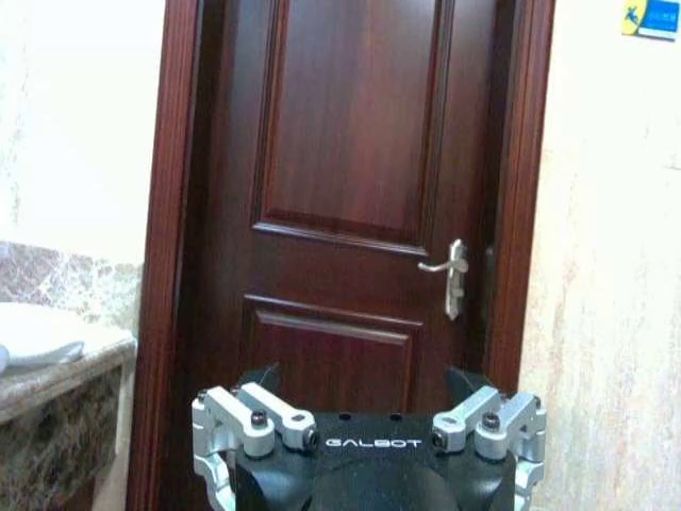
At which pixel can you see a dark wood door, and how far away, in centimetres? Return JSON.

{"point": [351, 192], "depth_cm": 83.1}

